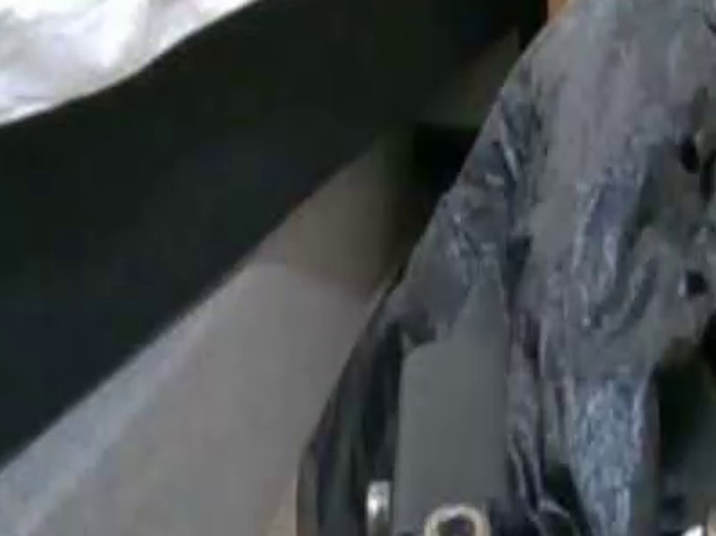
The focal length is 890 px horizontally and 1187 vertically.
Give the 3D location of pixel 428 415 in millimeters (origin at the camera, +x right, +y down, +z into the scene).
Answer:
(9, 14, 109)

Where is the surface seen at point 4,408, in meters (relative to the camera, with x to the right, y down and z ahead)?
(-0.151, 0.046, 0.397)

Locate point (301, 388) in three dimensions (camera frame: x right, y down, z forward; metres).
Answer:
(-0.038, 0.065, 0.637)

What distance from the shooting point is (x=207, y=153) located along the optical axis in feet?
1.62

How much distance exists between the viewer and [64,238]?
41.3 centimetres

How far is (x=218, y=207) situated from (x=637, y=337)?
427 millimetres

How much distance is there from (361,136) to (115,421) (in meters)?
0.27

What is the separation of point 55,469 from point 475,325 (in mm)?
329

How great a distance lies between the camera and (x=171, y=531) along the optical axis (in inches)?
18.96

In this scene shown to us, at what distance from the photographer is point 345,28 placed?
0.60 metres

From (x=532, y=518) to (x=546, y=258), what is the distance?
0.99 inches

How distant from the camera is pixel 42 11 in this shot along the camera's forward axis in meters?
0.35

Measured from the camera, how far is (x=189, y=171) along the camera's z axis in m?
0.48

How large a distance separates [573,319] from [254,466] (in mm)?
487

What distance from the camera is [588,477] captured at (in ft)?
0.31

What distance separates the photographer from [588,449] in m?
0.10

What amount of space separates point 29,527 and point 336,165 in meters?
0.30

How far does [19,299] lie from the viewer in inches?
15.56
